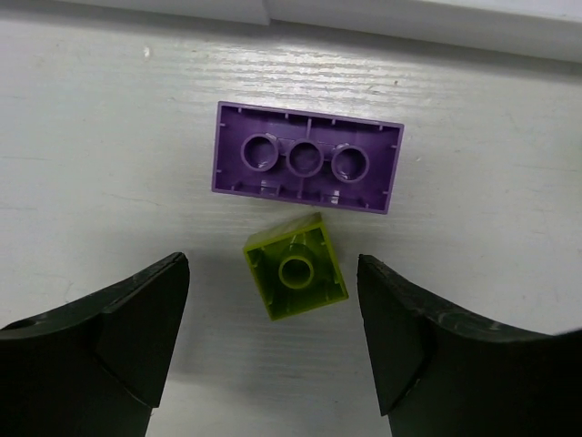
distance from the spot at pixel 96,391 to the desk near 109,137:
11 cm.
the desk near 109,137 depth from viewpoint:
15 cm.
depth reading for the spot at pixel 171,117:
14 cm.
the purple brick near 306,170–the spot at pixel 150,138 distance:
7 cm.
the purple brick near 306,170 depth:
13 cm.
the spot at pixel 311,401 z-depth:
17 cm.
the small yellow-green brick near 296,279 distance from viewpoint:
14 cm.
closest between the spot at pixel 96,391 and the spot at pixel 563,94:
The spot at pixel 96,391.
